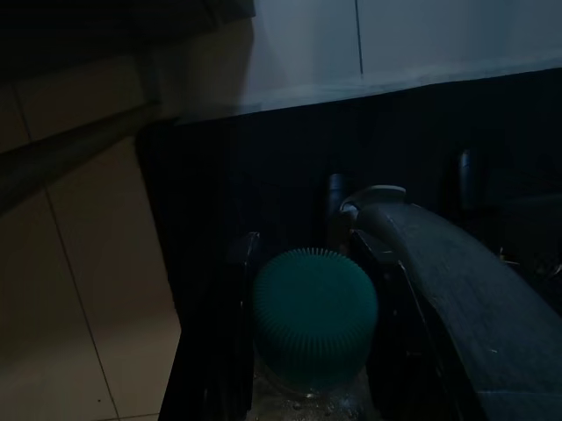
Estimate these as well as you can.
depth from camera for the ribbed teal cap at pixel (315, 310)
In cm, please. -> Close to 7.3 cm.
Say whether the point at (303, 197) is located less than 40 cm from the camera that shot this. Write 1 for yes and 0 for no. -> 0
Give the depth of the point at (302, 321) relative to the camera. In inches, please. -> 2.8 in or so.
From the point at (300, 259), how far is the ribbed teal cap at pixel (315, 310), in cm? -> ~1.3 cm
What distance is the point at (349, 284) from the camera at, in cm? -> Depth: 7.7 cm.
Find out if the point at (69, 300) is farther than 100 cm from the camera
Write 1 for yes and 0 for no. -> 0
